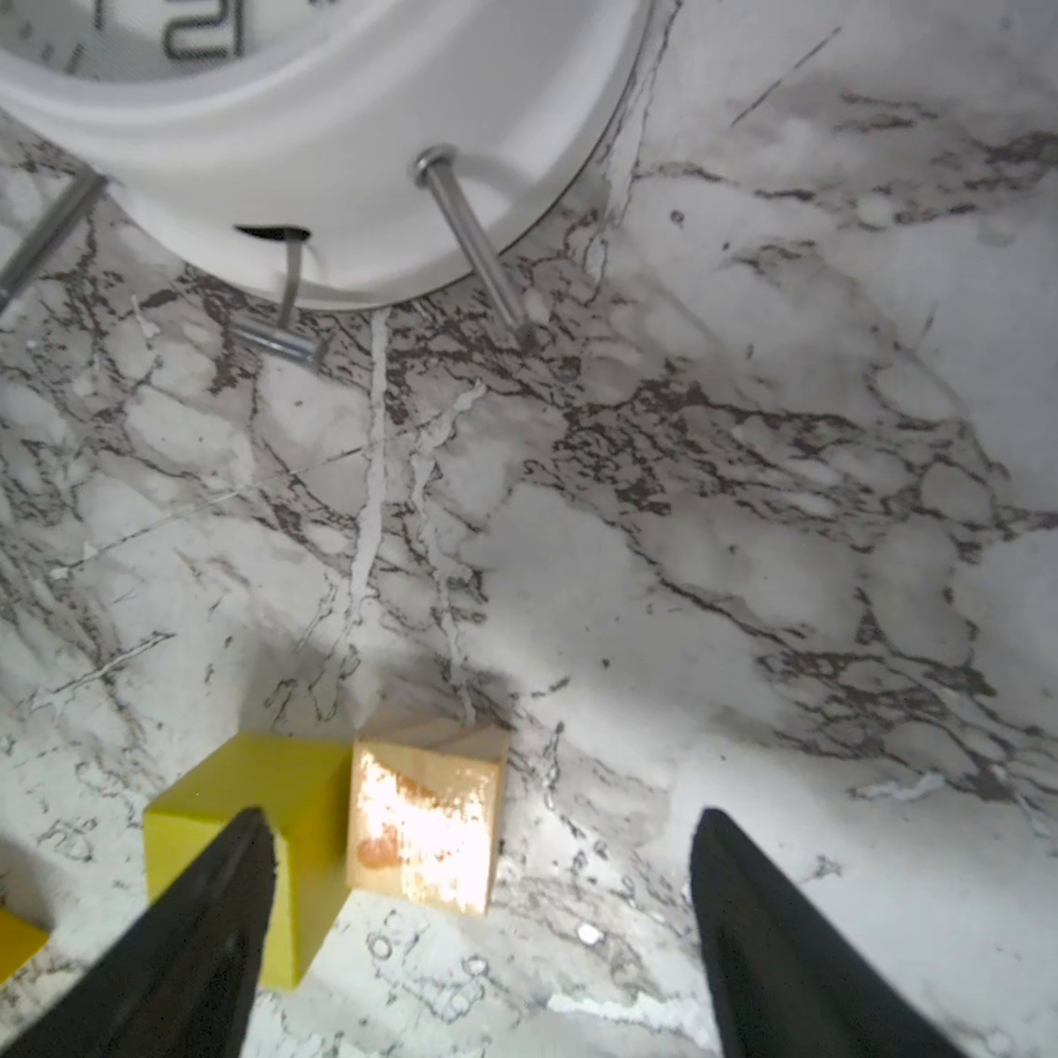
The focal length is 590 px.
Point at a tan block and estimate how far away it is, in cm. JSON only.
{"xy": [428, 825], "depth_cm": 11.4}
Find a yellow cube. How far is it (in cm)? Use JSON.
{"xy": [259, 770], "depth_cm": 12.1}
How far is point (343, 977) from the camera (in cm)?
13.8
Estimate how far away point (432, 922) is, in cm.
13.2
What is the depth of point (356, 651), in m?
0.129
